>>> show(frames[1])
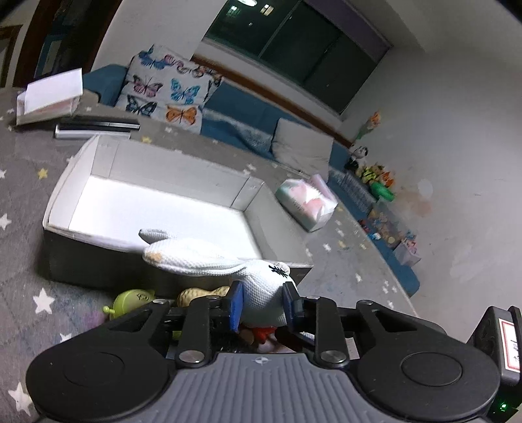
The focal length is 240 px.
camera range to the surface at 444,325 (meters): 1.5
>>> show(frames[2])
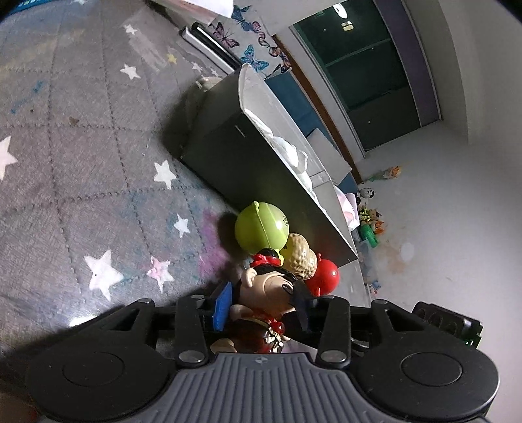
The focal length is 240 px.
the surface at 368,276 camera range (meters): 2.0
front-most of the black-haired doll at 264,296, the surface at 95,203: surface at 95,203
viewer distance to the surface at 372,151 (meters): 2.9
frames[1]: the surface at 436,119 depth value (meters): 1.7
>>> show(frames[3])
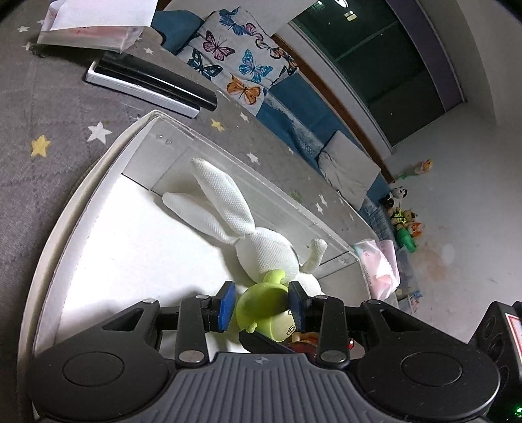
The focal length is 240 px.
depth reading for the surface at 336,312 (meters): 0.1
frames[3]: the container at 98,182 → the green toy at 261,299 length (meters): 0.1
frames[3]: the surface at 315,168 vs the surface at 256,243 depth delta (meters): 1.5
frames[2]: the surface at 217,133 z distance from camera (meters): 0.2
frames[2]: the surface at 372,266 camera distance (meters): 2.0
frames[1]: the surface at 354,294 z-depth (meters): 0.4
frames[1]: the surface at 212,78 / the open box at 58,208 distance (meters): 1.6
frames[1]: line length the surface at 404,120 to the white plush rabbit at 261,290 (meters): 2.7
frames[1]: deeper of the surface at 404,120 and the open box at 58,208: surface at 404,120
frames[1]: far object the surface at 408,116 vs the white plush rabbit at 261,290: surface at 408,116
